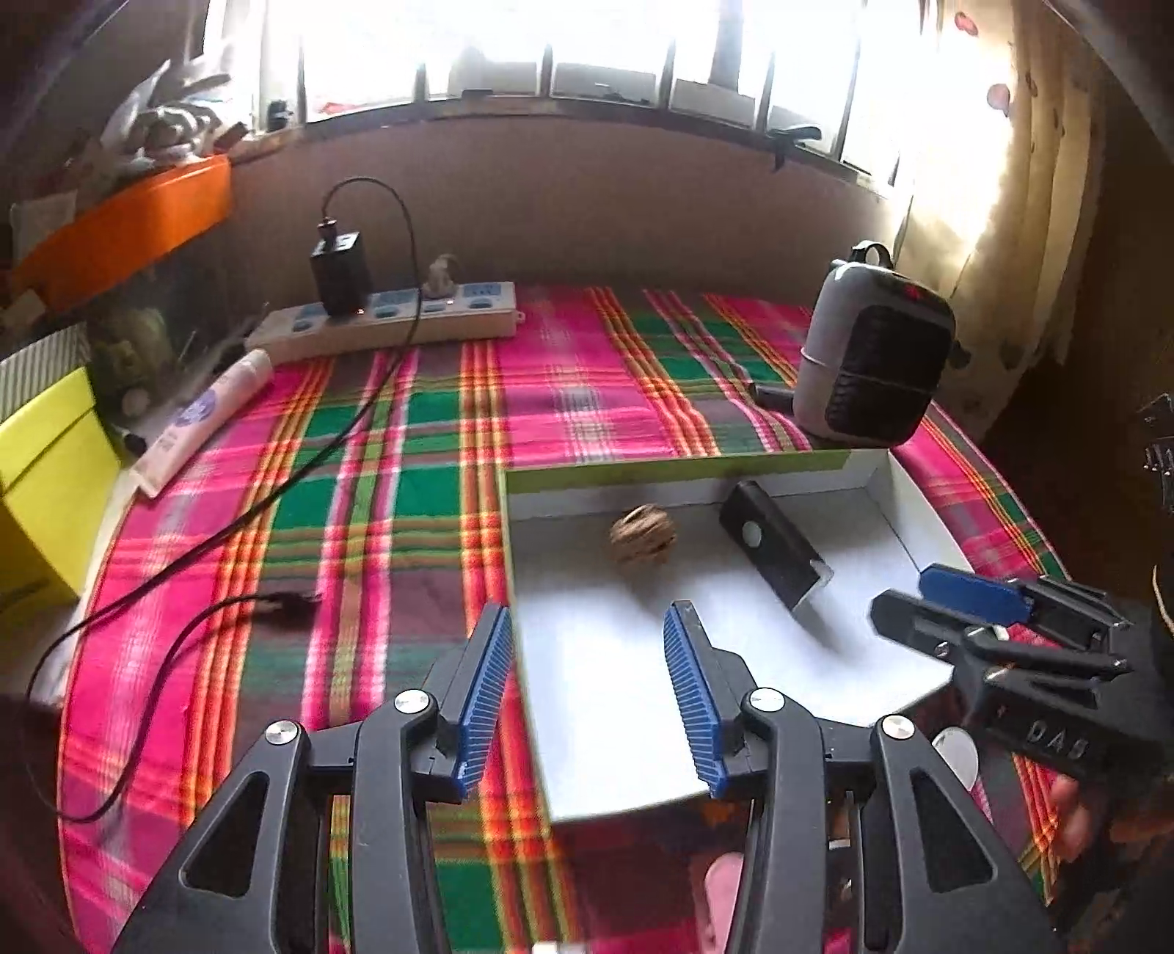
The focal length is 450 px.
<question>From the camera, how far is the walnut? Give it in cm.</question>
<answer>19.6 centimeters</answer>
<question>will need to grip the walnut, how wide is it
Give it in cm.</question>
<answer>3.0 centimeters</answer>
